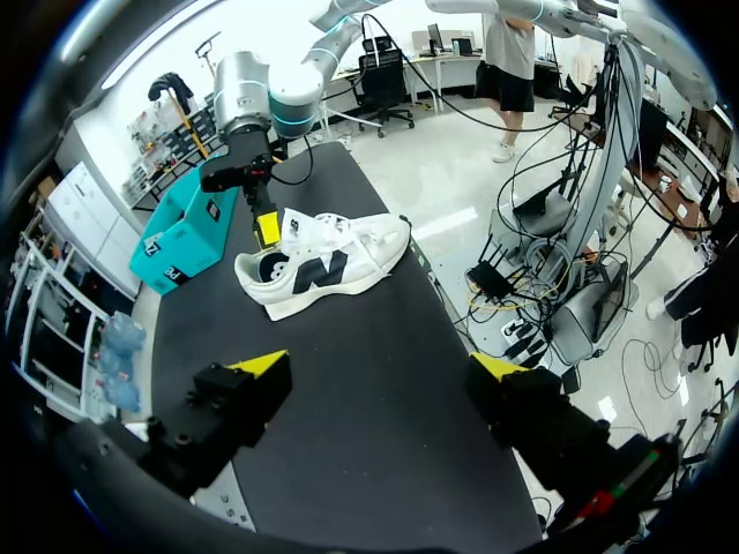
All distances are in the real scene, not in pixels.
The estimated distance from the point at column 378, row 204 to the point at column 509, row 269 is 32.6 in.
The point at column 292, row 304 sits 15.1 in from the camera.
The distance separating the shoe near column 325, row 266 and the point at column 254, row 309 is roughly 7.3 in.
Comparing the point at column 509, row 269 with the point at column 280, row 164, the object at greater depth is the point at column 509, row 269.
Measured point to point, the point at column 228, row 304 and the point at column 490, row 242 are 41.3 in apart.
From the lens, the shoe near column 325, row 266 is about 14.0 in away.
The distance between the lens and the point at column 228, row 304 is 17.5 in.
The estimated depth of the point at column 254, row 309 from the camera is 16.5 in.
